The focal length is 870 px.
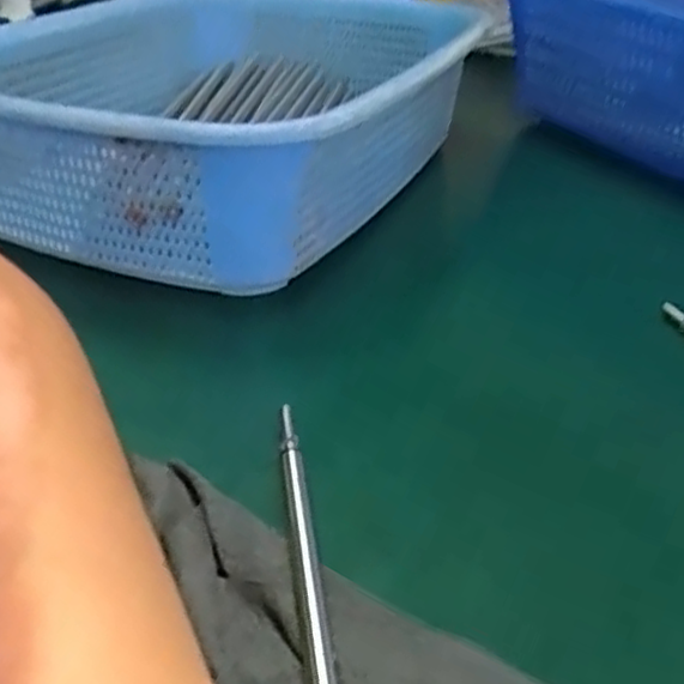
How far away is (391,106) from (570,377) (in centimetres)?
33.0

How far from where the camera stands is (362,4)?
0.568m

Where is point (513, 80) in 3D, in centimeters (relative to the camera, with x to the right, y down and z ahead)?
(12.0, -18.4, 60.8)

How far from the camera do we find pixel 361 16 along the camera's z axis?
0.570 m

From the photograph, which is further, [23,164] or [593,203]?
[593,203]

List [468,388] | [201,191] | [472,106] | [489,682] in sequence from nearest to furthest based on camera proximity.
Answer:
[489,682]
[201,191]
[472,106]
[468,388]

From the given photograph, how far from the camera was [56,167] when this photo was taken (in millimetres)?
374

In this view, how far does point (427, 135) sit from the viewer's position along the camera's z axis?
0.504 metres

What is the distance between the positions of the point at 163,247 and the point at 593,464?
1.331 ft

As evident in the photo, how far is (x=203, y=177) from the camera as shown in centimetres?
34.9

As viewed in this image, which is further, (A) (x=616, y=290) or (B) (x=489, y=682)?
(A) (x=616, y=290)

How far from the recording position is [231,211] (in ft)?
1.188

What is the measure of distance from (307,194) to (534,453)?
0.389 m

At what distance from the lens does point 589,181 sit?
60.7 centimetres

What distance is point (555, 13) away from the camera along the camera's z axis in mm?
511

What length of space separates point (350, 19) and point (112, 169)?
0.893 ft

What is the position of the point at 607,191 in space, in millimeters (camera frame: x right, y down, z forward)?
(182, -104, 599)

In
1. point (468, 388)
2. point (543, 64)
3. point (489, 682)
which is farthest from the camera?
point (468, 388)

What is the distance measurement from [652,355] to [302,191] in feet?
1.119

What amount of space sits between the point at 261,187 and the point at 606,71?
0.930 feet

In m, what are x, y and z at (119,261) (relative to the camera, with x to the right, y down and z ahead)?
(-0.103, -0.037, 0.399)

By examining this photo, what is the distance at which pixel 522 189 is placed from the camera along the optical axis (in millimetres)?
658
